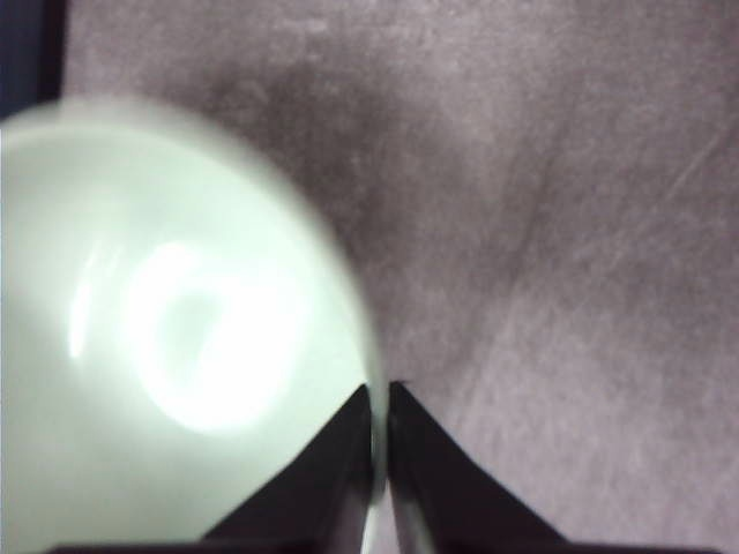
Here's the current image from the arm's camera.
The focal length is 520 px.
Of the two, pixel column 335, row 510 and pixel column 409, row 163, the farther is pixel column 409, row 163.
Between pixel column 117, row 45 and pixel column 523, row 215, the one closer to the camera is pixel column 523, row 215.
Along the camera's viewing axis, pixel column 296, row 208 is 16.8 cm out.
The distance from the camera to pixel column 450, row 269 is 15.9 cm.
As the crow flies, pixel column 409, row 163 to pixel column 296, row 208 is 3.9 cm.
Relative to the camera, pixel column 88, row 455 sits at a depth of 15.4 cm.
